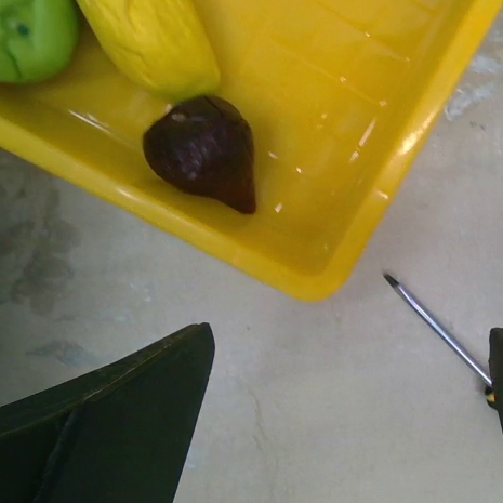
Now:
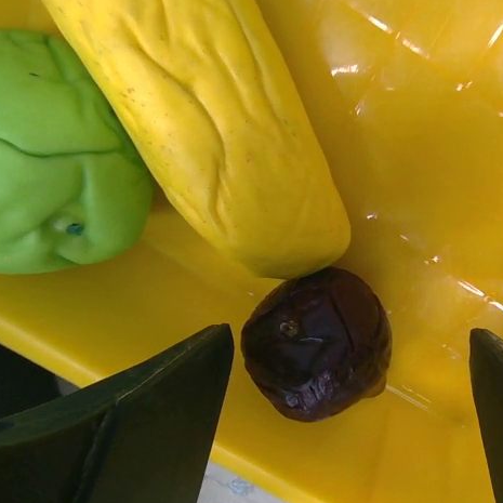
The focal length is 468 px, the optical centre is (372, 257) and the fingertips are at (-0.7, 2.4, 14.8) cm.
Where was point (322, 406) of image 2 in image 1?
[206, 162]
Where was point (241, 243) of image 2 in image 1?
[145, 39]
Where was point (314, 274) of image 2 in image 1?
[194, 92]
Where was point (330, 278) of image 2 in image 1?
[206, 94]
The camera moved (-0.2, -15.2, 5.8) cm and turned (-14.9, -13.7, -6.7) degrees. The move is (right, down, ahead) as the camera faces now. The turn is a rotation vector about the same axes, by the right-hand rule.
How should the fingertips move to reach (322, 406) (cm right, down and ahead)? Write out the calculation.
Match in image 1: (206, 162)
Lens distortion: small
Corrected for the turn = (206, 162) rotated by (14.9, 13.7, 6.7) degrees = (335, 20)
Disparity in y = 20 - 406 = -386 px
Pixels from centre = 20 - 257 = -237 px
Depth = (focal length × move down - pixels from centre × move ahead) / disparity = (468 × (-15.2) - (-237) × 5.8) / (-386) = (-7113.6 - (-1374.6)) / (-386) = -5739 / (-386) = 14.9 cm
Right of the camera = (x - centre x) × depth / focal length = (322 - 372) × 14.9 / 468 = -1.6 cm
Down from the camera = (y - centre y) × depth / focal length = (406 - 257) × 14.9 / 468 = 4.7 cm
From the fingertips = (right, down, depth) - fingertips = (-1.6, 4.7, 14.9) - (-0.7, 2.4, 14.8) = (-0.9, 2.3, 0.1) cm
Between the fingers? maybe
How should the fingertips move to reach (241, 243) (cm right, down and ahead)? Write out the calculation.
Match in image 1: (145, 39)
Lens distortion: small
Corrected for the turn = (145, 39) rotated by (14.9, 13.7, 6.7) degrees = (280, -129)
Disparity in y = -129 - 243 = -372 px
Pixels from centre = -129 - 257 = -386 px
Depth = (focal length × move down - pixels from centre × move ahead) / disparity = (468 × (-15.2) - (-386) × 5.8) / (-372) = (-7113.6 - (-2238.8)) / (-372) = -4874.8 / (-372) = 13.1 cm
Right of the camera = (x - centre x) × depth / focal length = (241 - 372) × 13.1 / 468 = -3.7 cm
Down from the camera = (y - centre y) × depth / focal length = (243 - 257) × 13.1 / 468 = -0.4 cm
From the fingertips = (right, down, depth) - fingertips = (-3.7, -0.4, 13.1) - (-0.7, 2.4, 14.8) = (-3.0, -2.8, -1.7) cm
Between the fingers? no
